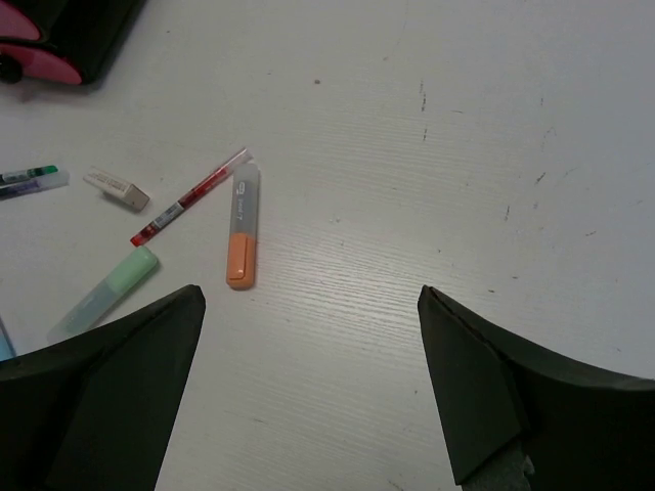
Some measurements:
Is it point (190, 14) or point (255, 306) that's closer to the camera?
[A] point (255, 306)
[B] point (190, 14)

[A] point (255, 306)

90 centimetres — is point (53, 124) closer than that to the camera?
[A] No
[B] Yes

[B] Yes

I'm checking: point (561, 47) further than 70 centimetres from the camera?
[A] Yes
[B] No

[B] No

Is point (247, 463) more in the foreground than point (561, 473)?
[A] Yes
[B] No

[B] No

distance camera point (356, 99)
[A] 63.0 centimetres
[B] 39.6 centimetres

[B] 39.6 centimetres

